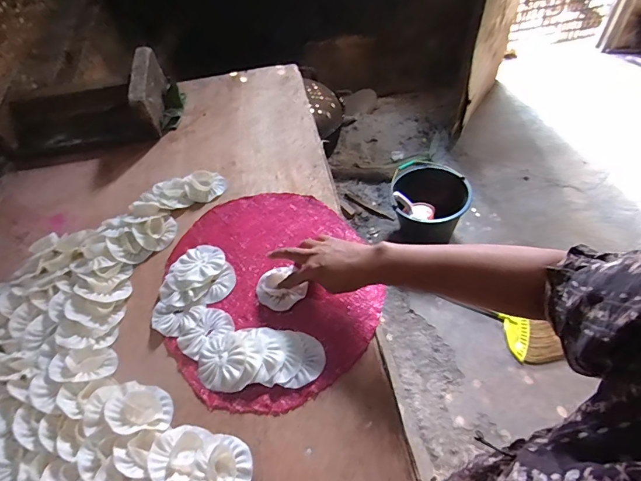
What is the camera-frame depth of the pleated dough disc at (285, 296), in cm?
60.2
